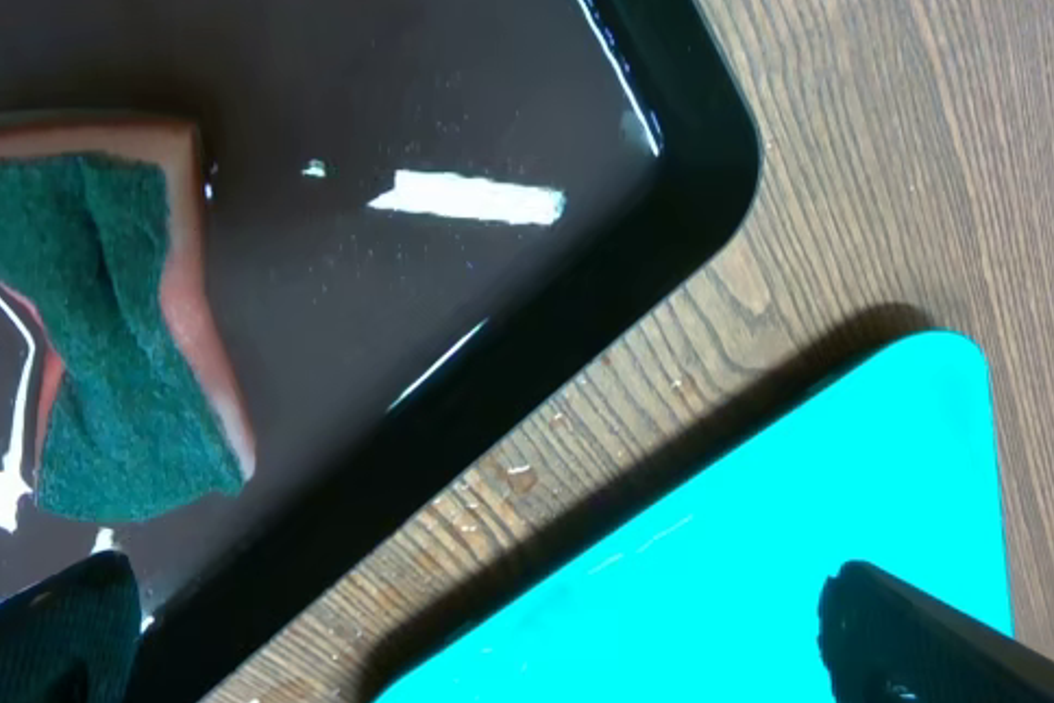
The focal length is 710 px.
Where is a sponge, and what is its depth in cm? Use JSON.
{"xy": [66, 201], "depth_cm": 14.1}
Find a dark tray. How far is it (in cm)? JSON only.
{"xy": [384, 59], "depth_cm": 17.7}
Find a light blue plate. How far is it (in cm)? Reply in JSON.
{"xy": [660, 640], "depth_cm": 31.5}
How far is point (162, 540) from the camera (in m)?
0.210
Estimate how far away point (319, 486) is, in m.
0.217
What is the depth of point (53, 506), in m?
0.170
